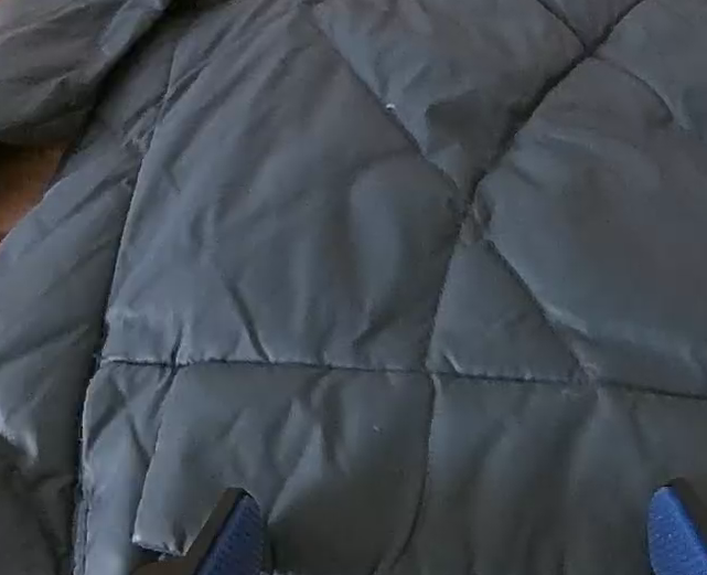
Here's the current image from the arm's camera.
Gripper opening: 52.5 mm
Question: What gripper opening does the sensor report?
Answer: The sensor reports a gripper opening of 52.5 mm.

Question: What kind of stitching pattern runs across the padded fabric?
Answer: Straight and diagonal seams cross the fabric, dividing it into angular quilted panels.

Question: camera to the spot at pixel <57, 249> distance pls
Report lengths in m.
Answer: 0.179

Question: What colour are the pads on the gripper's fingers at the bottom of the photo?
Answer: The pads on the gripper's fingers are blue.

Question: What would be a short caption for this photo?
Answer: Quilted puffer jacket seen between gripper fingertips

